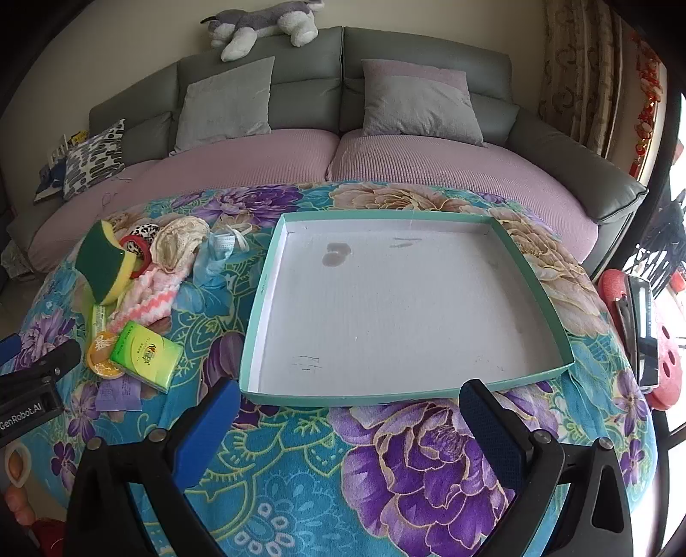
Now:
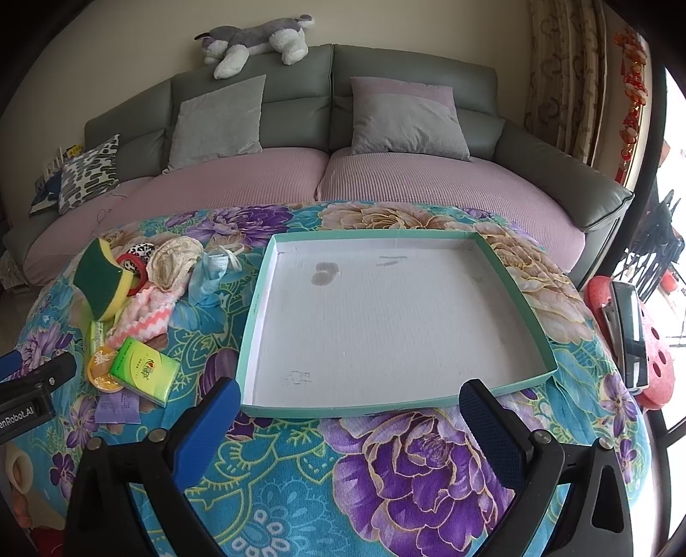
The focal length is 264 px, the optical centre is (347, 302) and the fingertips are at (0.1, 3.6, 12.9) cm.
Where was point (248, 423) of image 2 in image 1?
[254, 411]
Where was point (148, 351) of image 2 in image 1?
[150, 336]
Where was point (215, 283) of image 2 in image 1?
[221, 264]
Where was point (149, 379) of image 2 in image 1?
[150, 364]
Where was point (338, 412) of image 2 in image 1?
[349, 401]
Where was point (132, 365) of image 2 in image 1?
[133, 350]
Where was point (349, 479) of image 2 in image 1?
[358, 472]
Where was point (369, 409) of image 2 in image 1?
[381, 398]
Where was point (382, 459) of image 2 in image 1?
[394, 451]
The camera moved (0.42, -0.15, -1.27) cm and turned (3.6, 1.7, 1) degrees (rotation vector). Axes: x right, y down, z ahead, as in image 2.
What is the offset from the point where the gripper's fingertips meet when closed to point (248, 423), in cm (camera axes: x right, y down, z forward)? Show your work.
Match in image 1: (254, 411)
Lens distortion: too large to triangulate
Depth by eye ~ 19.2 cm
Right of the camera ~ -8.2 cm
Down from the camera ~ 10.1 cm
From the fingertips = (right, down, depth) - fingertips = (-8.2, 10.1, 19.2) - (0.1, 3.6, 12.9) = (-8.3, 6.5, 6.3) cm
Between the fingers? no
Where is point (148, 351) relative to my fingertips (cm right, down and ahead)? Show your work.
Match in image 1: (150, 336)
Lens distortion: too large to triangulate
Depth by eye ~ 19.5 cm
Right of the camera ~ -18.9 cm
Down from the camera ~ 4.7 cm
From the fingertips = (right, down, depth) - fingertips = (-18.9, 4.7, 19.5) - (0.1, 3.6, 12.9) = (-19.0, 1.1, 6.6) cm
Between the fingers? no
